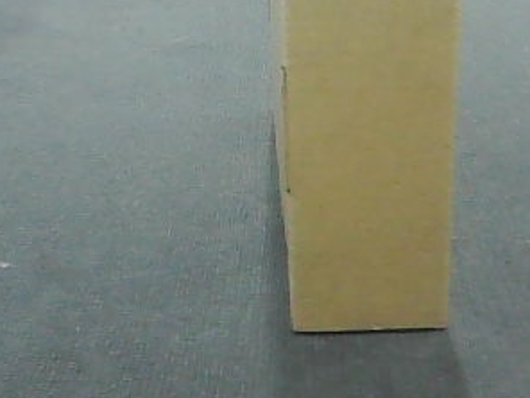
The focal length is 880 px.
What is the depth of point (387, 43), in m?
0.269
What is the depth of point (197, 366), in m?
0.303
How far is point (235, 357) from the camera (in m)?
0.306
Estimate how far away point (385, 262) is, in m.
0.296
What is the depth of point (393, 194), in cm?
28.7
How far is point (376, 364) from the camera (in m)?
0.300
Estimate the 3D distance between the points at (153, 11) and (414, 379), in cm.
52.4
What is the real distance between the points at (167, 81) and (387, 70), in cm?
33.8
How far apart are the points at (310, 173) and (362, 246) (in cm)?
3.2
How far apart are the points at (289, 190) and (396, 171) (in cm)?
3.6
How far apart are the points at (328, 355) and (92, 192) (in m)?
0.176
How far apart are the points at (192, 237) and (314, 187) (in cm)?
11.8
